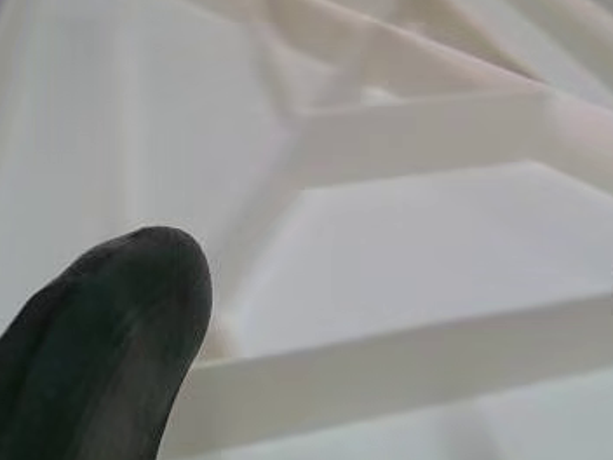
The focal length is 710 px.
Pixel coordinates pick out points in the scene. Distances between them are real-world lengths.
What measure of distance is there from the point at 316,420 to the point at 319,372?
0.040 ft

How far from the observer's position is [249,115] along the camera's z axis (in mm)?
276

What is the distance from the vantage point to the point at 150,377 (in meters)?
0.083

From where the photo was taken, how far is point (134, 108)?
27.6 centimetres

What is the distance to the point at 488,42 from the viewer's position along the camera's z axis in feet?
1.093

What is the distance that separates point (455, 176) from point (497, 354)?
11.0 cm

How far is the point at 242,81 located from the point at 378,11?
0.101 metres

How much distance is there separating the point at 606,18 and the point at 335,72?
149mm

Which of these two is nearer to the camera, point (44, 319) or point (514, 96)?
point (44, 319)

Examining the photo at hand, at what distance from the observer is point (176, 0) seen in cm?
37.2

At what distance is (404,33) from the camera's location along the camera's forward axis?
31.8 cm

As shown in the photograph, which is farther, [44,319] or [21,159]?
[21,159]

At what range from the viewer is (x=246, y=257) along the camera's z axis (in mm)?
214

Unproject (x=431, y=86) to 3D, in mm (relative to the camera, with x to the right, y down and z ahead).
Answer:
(55, -63, 306)

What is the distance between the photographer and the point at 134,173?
239mm

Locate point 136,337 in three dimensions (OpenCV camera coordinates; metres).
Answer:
(-0.018, 0.012, 0.079)

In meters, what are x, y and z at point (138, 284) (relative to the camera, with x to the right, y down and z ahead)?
(-0.019, 0.006, 0.081)

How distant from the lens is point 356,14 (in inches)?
13.26

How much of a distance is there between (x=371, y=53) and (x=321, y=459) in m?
0.212
